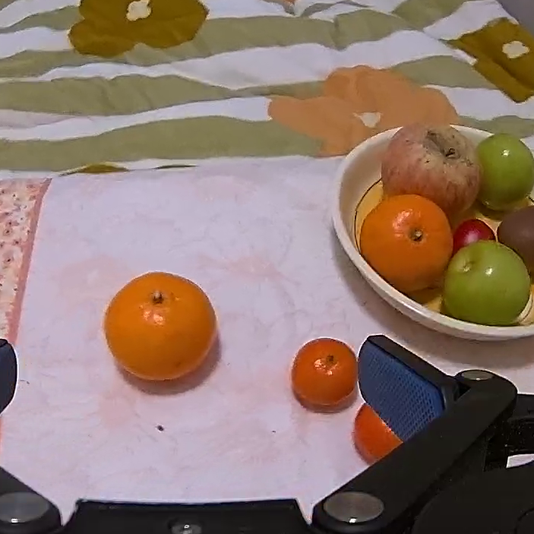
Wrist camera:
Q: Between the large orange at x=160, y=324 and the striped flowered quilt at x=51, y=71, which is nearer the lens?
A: large orange
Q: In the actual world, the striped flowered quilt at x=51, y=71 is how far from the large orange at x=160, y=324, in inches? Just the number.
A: 28.4
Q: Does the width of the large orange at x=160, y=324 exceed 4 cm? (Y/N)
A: Y
